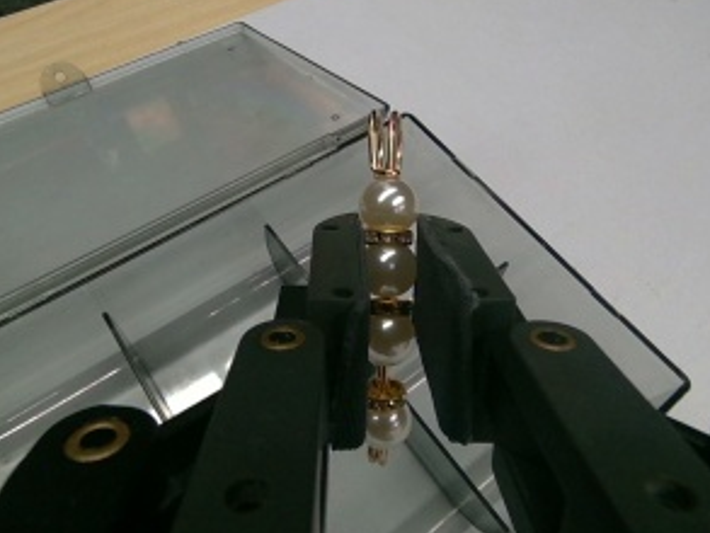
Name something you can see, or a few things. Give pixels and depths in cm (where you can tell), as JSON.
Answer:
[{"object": "open divided box", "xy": [86, 209], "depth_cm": 18.3}, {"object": "pearl clip", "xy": [386, 294]}]

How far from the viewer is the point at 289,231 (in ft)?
0.659

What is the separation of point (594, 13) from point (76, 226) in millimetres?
293

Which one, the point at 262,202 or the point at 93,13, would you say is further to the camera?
the point at 93,13

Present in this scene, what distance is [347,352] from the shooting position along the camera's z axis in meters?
0.082

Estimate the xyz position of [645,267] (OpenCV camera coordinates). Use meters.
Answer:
(0.118, 0.000, 0.213)

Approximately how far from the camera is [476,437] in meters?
0.085

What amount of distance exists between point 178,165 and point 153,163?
0.51 inches

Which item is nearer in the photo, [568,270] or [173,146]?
[568,270]

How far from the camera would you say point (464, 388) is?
84 millimetres

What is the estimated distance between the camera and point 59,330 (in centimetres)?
16.3

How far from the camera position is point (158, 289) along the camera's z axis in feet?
0.584

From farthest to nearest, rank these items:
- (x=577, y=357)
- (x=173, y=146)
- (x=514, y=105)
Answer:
(x=514, y=105) > (x=173, y=146) > (x=577, y=357)

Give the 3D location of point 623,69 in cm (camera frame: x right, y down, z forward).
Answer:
(14.2, -10.4, 27.3)

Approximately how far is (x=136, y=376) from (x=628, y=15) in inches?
12.51

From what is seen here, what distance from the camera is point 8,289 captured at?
0.501ft

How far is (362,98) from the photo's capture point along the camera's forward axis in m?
0.199

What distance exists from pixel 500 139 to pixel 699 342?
0.383 ft
